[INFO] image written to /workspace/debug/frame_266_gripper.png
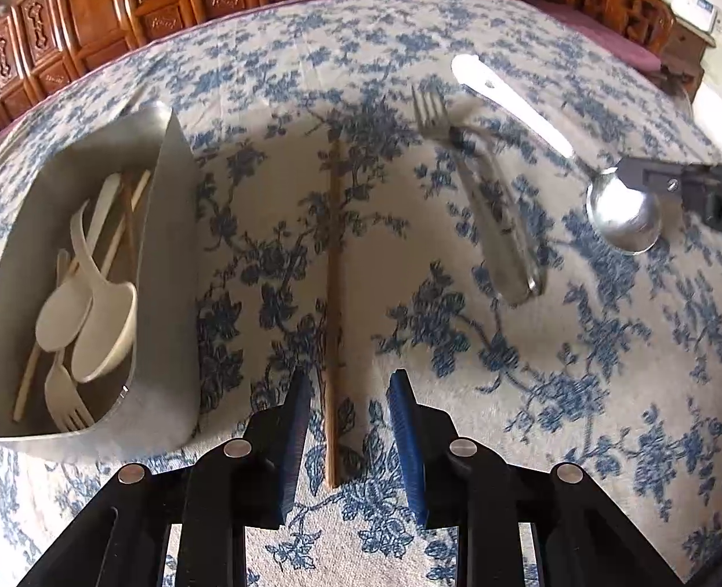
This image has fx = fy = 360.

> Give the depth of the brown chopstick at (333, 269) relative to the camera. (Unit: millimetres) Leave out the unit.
176
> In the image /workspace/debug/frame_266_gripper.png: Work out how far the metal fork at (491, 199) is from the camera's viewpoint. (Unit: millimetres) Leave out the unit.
197
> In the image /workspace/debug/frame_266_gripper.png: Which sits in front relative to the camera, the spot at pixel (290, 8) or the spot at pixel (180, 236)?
spot at pixel (180, 236)
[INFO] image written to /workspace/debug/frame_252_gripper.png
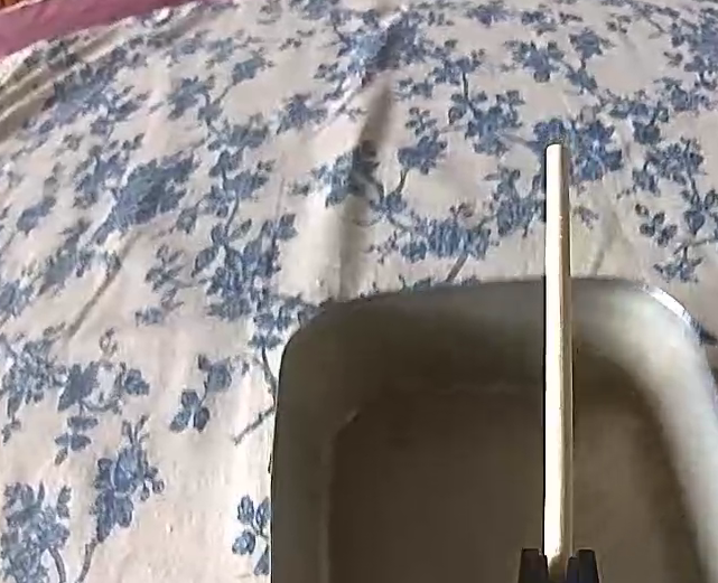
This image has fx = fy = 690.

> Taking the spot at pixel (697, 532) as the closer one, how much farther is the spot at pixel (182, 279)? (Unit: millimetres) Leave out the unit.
128
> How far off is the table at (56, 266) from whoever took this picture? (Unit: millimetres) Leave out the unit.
342
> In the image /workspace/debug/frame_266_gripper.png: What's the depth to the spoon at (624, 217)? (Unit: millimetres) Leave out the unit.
150
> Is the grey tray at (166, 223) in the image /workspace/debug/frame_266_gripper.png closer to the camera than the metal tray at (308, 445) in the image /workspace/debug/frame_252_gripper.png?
Yes
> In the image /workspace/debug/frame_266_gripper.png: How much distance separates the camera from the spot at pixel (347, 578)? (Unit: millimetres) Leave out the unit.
105
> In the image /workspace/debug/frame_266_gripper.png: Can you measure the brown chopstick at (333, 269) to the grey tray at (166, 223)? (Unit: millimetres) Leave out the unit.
85
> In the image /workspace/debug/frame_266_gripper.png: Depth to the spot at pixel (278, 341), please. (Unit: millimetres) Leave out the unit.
158
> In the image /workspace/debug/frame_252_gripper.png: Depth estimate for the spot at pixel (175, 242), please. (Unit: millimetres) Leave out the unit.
336
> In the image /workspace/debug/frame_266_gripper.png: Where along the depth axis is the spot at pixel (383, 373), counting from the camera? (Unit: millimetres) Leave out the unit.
149
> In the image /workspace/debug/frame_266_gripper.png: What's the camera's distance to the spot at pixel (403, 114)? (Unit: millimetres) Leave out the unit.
246
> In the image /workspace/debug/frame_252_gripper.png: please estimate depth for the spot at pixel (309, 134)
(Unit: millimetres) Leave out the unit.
386
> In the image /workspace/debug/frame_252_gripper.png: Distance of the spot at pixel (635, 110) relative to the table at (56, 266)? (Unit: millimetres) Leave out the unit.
331
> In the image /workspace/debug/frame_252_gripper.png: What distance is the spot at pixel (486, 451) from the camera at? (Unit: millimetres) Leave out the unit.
225
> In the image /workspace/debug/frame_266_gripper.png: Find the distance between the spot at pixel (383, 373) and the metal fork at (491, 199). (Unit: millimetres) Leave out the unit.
122
